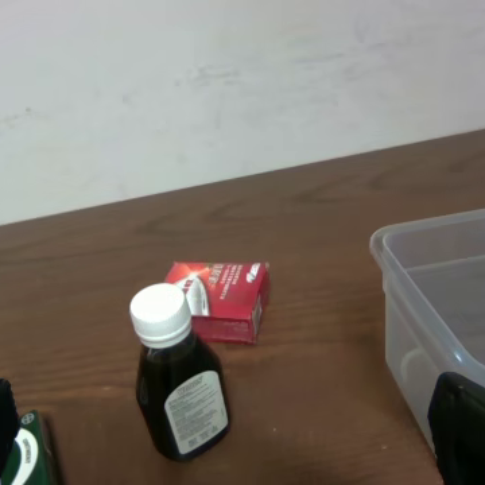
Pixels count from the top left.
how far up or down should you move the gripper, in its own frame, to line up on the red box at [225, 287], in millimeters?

It's 113 mm down.

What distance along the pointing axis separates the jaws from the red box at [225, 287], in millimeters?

228 mm along the approach axis.

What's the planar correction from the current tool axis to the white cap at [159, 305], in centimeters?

It's 2.6 cm left and 5.3 cm down.

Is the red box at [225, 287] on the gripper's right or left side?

Right.

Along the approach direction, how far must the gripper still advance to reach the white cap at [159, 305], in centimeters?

About 11.4 cm along the axis.

